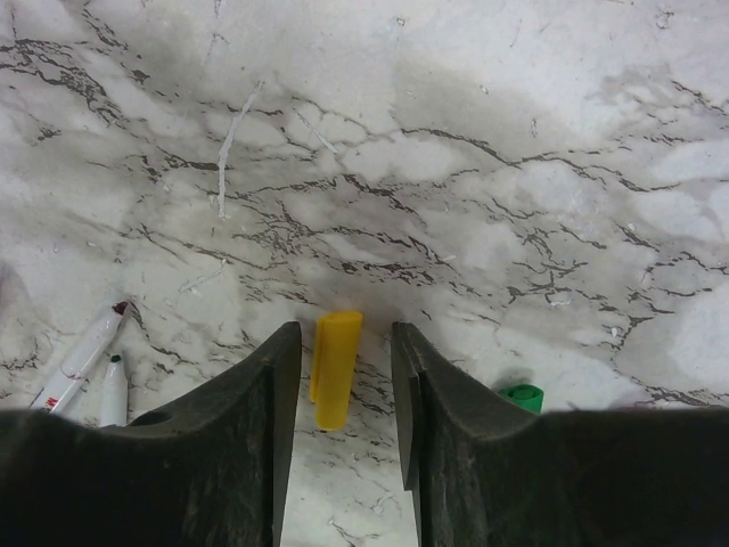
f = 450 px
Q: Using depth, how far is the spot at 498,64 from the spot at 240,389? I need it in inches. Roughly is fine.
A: 4 inches
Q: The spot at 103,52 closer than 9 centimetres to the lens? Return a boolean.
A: False
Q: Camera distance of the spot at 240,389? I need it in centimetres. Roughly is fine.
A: 9 centimetres
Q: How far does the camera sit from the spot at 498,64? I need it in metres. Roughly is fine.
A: 0.13 metres
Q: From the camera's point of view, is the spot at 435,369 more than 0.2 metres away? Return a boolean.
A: False
